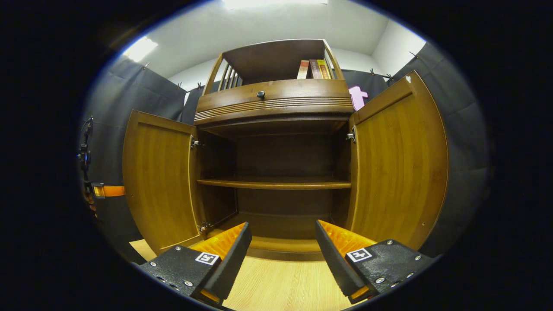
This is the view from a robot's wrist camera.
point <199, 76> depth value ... 106.6 centimeters
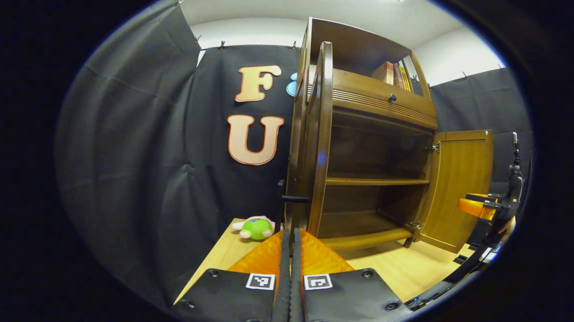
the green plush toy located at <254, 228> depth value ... 63.4 centimeters
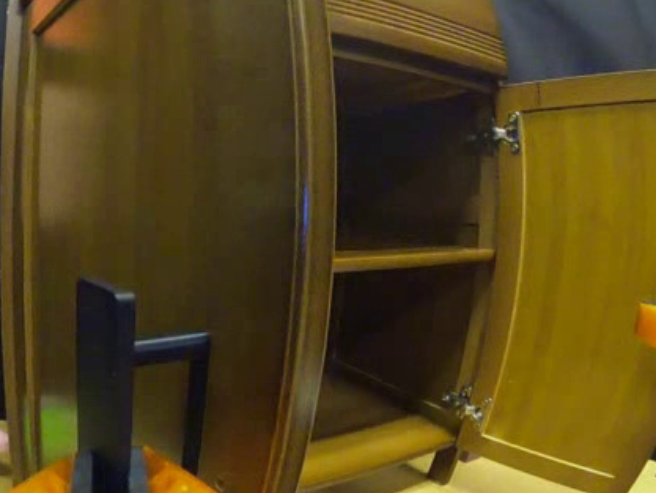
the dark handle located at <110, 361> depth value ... 11.3 centimeters
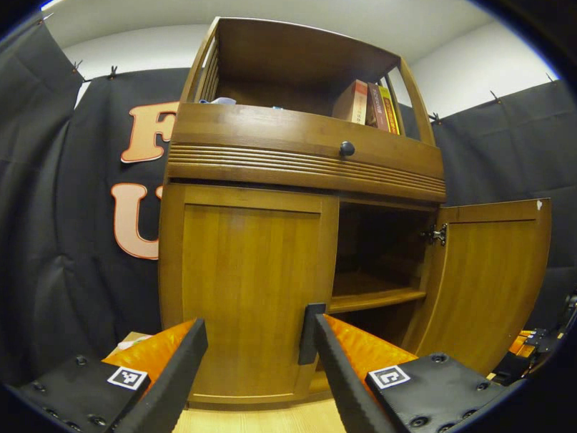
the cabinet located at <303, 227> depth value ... 35.7 centimeters
